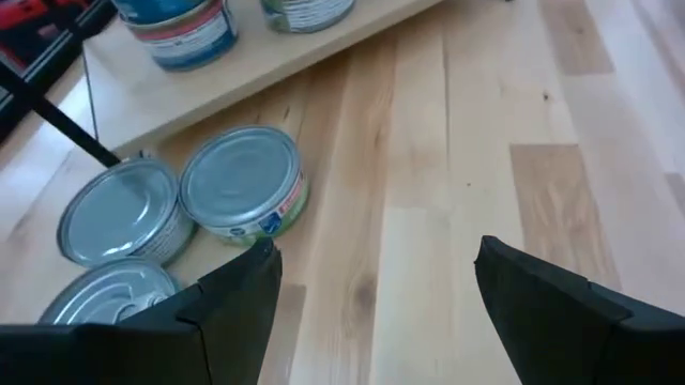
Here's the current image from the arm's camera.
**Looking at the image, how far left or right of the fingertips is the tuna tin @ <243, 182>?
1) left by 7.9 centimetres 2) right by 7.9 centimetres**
1

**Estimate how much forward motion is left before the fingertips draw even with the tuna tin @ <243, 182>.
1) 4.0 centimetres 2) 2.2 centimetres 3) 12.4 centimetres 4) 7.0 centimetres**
3

